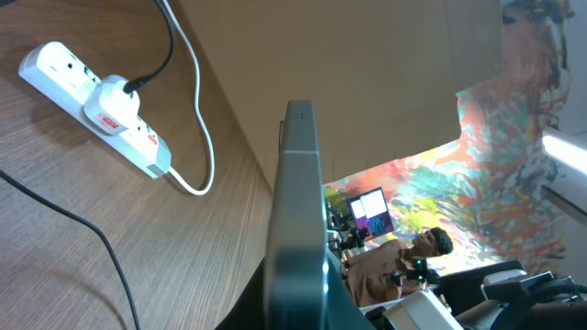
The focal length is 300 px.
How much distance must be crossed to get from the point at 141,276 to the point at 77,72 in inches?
9.89

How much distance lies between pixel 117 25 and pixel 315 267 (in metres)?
0.579

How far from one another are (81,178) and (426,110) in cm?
90.8

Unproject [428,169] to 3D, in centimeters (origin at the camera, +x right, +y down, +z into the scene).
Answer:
(127.1, 3.1, 279.6)

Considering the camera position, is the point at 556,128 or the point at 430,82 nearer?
the point at 430,82

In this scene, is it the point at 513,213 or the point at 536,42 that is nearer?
the point at 536,42

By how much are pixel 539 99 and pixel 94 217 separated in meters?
3.405

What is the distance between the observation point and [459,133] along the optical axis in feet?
3.208

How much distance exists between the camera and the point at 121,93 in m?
0.346

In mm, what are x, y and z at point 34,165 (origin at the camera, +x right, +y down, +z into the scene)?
(-250, 0, 283)

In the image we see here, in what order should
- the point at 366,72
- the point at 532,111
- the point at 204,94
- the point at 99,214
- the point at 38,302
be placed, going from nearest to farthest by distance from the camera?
the point at 38,302, the point at 99,214, the point at 204,94, the point at 366,72, the point at 532,111

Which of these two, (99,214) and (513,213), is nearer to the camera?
(99,214)

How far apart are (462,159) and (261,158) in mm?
2468

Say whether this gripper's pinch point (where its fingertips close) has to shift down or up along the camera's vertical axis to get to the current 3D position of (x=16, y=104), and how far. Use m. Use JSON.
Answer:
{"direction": "up", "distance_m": 0.093}

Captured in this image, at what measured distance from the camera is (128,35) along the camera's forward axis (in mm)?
504

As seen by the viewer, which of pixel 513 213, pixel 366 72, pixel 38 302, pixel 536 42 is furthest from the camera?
pixel 513 213

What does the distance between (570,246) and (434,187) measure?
178.0 centimetres

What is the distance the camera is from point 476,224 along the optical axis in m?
3.034

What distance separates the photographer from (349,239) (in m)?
2.275

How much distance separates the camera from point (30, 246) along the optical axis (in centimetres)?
25.7

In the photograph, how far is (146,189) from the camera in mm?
425

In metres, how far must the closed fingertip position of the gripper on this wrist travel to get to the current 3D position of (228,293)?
0.512

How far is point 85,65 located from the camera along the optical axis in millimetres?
356

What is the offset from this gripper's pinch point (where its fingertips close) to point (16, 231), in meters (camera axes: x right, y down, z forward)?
(-0.236, 0.022, 0.156)

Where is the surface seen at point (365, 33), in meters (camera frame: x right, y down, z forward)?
(0.196, -0.364, 0.812)

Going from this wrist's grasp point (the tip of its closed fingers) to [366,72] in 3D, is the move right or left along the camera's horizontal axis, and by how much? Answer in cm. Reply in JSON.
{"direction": "right", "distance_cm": 21.2}

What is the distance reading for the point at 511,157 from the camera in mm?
2800
